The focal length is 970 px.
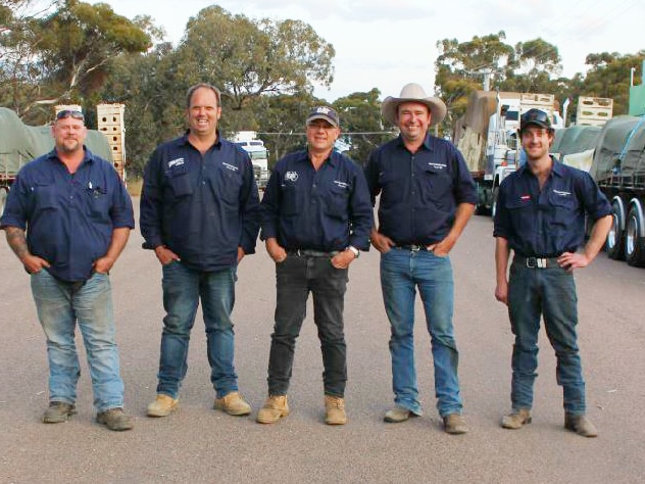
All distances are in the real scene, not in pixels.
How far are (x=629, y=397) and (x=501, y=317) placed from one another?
3475 millimetres

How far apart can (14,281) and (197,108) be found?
26.6 ft

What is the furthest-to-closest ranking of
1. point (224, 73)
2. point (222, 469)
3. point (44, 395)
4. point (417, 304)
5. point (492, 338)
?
1. point (224, 73)
2. point (417, 304)
3. point (492, 338)
4. point (44, 395)
5. point (222, 469)

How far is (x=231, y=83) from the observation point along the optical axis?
57.6 m

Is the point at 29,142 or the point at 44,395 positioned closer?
the point at 44,395

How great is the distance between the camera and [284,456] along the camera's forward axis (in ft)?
17.6

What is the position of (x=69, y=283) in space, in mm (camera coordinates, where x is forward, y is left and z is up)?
(5923, 1539, -252)

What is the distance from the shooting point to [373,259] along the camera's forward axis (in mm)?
16599

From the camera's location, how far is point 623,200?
57.4ft

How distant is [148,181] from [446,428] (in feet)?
7.85

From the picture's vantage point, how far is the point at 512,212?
6.02 metres

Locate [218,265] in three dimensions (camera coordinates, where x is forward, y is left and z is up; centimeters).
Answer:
(604, 65, -15)

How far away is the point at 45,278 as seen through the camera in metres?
5.91

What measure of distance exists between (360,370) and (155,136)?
4297 cm

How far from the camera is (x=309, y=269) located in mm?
5959

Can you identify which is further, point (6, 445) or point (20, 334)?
point (20, 334)

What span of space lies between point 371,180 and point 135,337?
3.58m

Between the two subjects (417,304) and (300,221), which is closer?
(300,221)

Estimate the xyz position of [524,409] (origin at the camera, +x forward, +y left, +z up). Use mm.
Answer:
(5984, -1248, -1040)

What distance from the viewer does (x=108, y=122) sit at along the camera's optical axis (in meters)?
35.5

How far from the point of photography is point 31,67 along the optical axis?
41.8 metres

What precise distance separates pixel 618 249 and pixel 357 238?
12.0 m

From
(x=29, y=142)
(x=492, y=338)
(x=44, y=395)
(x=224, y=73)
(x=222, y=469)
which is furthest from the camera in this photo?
(x=224, y=73)
